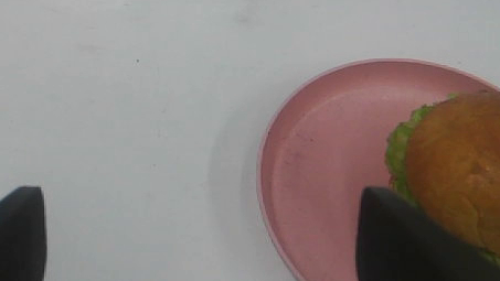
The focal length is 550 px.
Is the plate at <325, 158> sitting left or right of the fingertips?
right
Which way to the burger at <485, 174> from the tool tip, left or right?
right
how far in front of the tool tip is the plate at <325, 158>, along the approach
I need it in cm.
24.8 centimeters
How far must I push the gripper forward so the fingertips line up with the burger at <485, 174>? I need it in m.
0.123 meters
